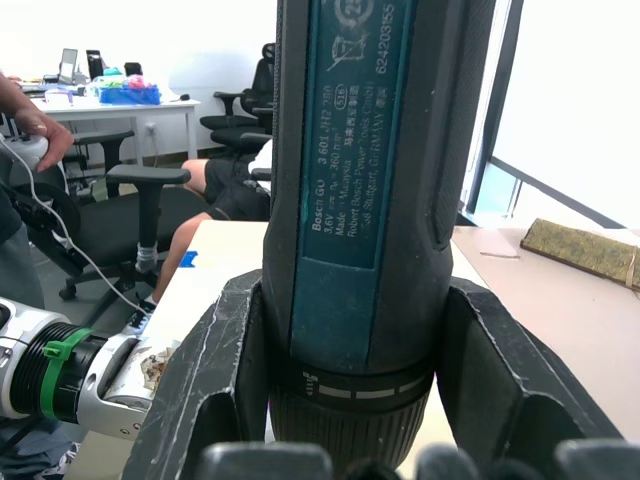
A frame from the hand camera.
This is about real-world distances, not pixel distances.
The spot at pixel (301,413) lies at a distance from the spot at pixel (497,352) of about 1.6 inches.
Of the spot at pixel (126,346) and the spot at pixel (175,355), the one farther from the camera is the spot at pixel (126,346).
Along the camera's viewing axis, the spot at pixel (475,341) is 2.7 inches out.
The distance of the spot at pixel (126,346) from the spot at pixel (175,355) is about 8.5 inches.
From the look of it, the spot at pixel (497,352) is 2.4 inches from the camera.
